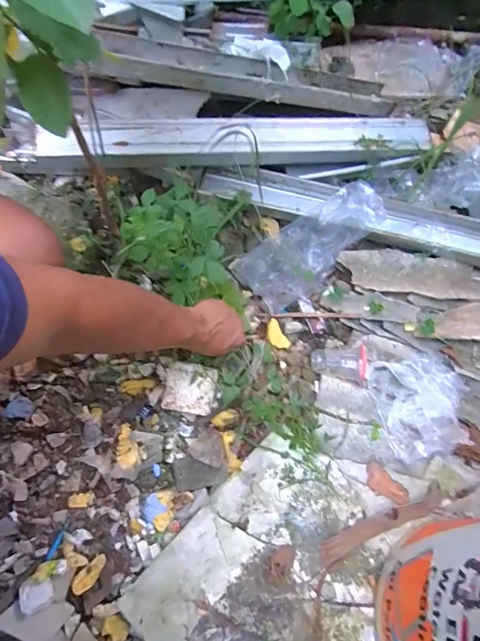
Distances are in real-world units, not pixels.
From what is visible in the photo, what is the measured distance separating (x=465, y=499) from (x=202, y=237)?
559 mm

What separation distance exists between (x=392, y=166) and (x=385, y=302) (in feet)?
0.88

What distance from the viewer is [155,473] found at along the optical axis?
23.39 inches

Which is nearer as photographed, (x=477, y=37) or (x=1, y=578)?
(x=1, y=578)

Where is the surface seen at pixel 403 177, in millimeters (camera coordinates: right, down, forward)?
(318, -278, 755)

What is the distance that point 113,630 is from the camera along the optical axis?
1.697 feet

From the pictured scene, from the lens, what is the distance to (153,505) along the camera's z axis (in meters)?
0.58

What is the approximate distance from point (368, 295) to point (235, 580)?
0.50 m

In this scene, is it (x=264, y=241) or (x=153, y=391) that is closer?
(x=153, y=391)

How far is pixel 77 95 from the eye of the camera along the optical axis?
703 millimetres

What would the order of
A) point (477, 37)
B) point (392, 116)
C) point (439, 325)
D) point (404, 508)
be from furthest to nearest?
1. point (477, 37)
2. point (392, 116)
3. point (439, 325)
4. point (404, 508)

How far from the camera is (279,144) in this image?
692 millimetres

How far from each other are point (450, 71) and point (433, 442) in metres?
0.76

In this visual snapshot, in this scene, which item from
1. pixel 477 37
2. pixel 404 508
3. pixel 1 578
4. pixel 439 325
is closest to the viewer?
pixel 1 578

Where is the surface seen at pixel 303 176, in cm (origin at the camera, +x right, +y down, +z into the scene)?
(12.0, -27.0, 73.0)

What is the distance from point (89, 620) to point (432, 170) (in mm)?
942

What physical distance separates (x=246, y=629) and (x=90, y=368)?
430 mm

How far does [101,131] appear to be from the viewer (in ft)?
2.06

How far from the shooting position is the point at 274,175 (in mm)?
730

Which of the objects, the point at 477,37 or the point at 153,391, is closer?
the point at 153,391

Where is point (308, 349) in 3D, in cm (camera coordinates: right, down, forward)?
(12.3, 5.2, 69.2)

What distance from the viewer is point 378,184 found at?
0.76 metres

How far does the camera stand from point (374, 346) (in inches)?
26.32
